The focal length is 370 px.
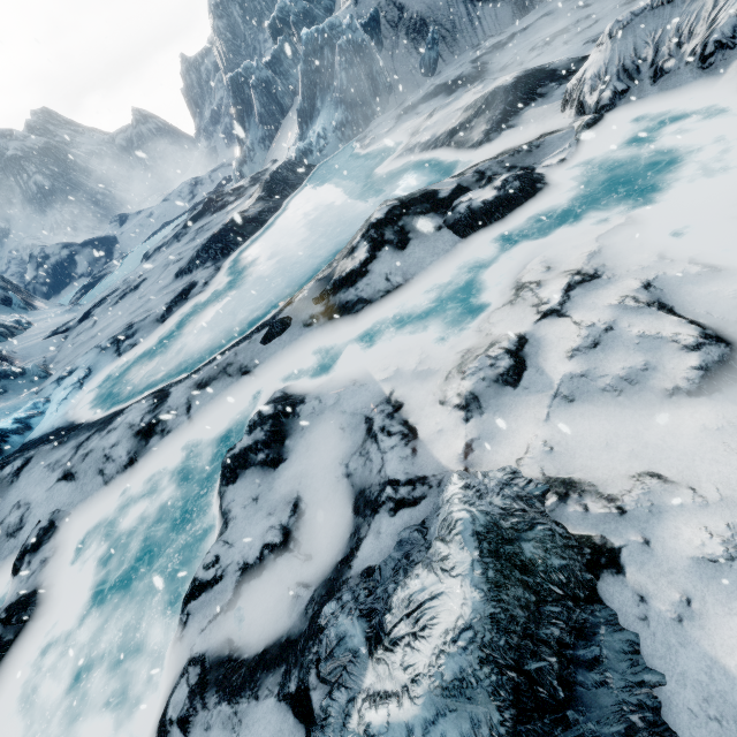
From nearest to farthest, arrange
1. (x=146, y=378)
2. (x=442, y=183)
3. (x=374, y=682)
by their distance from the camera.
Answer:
(x=374, y=682) < (x=442, y=183) < (x=146, y=378)

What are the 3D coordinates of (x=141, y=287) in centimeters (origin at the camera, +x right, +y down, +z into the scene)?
(-1353, -483, 2192)

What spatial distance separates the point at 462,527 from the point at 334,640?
1251 millimetres

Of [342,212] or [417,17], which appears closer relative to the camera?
[342,212]

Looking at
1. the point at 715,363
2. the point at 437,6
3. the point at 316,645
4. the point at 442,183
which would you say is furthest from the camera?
the point at 437,6

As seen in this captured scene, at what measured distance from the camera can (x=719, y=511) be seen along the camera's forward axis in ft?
8.57

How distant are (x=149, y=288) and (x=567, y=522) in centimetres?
2198

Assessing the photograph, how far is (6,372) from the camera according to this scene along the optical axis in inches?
631

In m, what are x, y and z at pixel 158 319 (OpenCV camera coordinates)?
(-8.26, -1.92, 14.48)

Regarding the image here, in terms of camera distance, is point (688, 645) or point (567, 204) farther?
point (567, 204)

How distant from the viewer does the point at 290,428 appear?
18.4ft

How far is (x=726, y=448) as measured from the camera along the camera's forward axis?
2.92 m

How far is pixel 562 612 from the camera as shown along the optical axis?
2.26 m

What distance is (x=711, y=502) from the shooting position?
268 cm

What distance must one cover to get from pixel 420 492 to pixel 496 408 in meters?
1.28

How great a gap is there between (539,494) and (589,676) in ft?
4.01

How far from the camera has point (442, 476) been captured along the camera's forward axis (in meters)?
3.78

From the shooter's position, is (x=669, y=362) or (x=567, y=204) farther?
(x=567, y=204)

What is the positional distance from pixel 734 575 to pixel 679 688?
779 mm

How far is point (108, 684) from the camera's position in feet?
14.9

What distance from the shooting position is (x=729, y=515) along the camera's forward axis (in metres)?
2.57

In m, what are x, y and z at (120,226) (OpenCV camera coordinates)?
(-38.09, -21.83, 56.56)

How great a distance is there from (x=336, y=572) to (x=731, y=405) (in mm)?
3873
